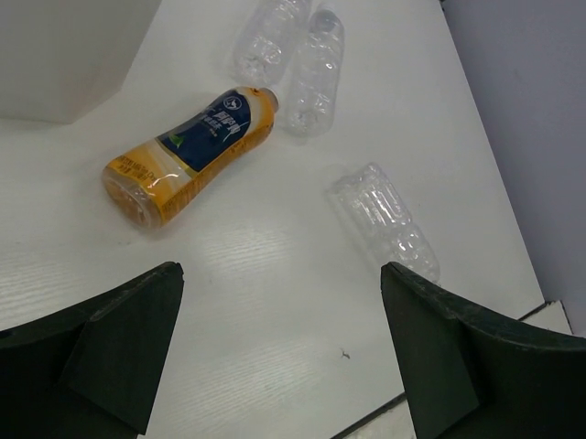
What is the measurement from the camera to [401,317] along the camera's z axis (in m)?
0.12

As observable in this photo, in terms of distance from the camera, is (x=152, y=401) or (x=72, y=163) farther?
(x=72, y=163)

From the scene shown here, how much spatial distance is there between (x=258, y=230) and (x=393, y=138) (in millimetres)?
300

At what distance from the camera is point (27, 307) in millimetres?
263

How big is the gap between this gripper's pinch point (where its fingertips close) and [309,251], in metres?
0.27

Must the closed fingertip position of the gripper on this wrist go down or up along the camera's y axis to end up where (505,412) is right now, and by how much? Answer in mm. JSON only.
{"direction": "down", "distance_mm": 18}

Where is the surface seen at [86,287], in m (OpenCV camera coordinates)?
(-0.169, 0.051, 0.288)

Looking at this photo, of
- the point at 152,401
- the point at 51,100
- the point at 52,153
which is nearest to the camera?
the point at 152,401

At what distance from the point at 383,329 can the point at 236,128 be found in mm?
302

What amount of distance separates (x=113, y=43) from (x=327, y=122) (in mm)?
254

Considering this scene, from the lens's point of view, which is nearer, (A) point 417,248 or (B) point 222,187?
(B) point 222,187

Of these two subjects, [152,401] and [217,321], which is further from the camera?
[217,321]

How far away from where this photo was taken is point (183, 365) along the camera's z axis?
0.31 meters

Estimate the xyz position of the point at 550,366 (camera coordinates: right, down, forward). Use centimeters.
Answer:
(3.6, 2.0, 5.0)

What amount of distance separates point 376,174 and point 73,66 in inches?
13.02

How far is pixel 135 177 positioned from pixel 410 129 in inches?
18.69

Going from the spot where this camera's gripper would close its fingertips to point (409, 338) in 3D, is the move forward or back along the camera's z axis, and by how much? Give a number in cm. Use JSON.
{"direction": "back", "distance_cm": 3.9}

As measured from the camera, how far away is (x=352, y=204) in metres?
0.48

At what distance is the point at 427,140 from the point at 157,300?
597mm

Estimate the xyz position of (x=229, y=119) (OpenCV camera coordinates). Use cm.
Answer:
(-6.2, -9.9, 33.6)

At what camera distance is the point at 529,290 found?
68.9 centimetres

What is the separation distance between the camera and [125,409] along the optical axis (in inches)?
3.85

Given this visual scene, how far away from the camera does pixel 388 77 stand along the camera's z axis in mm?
606

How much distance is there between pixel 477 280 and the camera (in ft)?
1.96

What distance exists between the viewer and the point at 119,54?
0.26m

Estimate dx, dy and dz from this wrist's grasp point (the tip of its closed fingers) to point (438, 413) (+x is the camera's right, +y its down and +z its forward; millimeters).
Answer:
(42, 31, -60)

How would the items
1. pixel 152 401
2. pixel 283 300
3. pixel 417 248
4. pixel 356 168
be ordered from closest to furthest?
pixel 152 401, pixel 283 300, pixel 417 248, pixel 356 168
